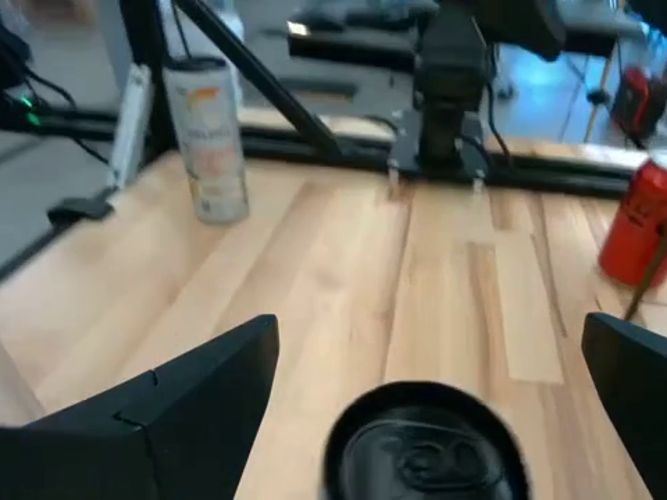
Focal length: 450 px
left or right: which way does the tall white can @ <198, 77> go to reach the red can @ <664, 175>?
Right
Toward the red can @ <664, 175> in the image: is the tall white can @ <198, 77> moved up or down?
Down
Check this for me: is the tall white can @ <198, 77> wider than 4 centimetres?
Yes
